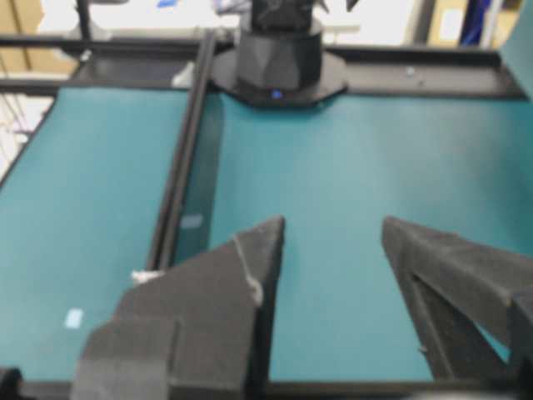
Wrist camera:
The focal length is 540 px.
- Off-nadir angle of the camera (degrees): 53°
